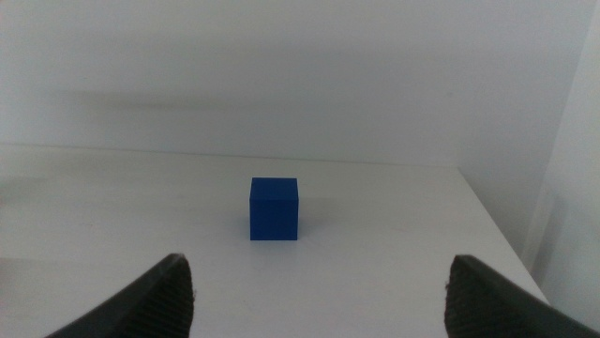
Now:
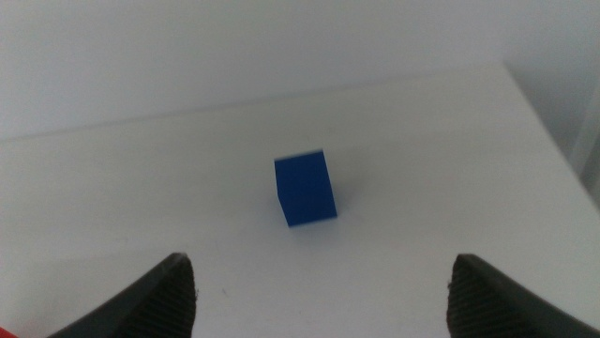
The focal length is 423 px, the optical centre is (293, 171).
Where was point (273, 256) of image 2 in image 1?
[230, 257]
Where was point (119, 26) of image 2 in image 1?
[147, 65]
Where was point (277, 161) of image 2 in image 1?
[254, 178]
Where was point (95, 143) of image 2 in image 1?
[86, 159]
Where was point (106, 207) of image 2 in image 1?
[81, 201]
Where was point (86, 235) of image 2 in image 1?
[54, 217]
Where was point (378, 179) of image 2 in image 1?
[339, 221]
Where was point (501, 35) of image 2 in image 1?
[457, 145]
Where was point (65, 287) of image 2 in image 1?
[18, 249]
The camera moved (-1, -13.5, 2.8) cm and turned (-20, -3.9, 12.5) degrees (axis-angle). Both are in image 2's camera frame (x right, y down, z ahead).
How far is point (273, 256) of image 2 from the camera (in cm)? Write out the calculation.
In image 1: (230, 257)
Lens distortion: small
With the camera's turn undone = (230, 257) rotated by (20, 3.9, -12.5) degrees = (264, 117)
Disparity in y = 117 - 256 = -139 px
Pixels from centre = 117 - 171 = -54 px
Depth = (focal length * move down - pixels from centre * move ahead) / disparity = (423 * (-13.5) - (-54) * 2.8) / (-139) = (-5710.5 - (-151.2)) / (-139) = -5559.3 / (-139) = 40.0 cm
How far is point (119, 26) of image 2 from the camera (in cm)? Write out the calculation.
In image 1: (147, 65)
Lens distortion: small
With the camera's turn undone = (147, 65) rotated by (20, 3.9, -12.5) degrees = (120, -70)
Disparity in y = -70 - 26 = -96 px
Pixels from centre = -70 - 171 = -241 px
Depth = (focal length * move down - pixels from centre * move ahead) / disparity = (423 * (-13.5) - (-241) * 2.8) / (-96) = (-5710.5 - (-674.8)) / (-96) = -5035.7 / (-96) = 52.5 cm
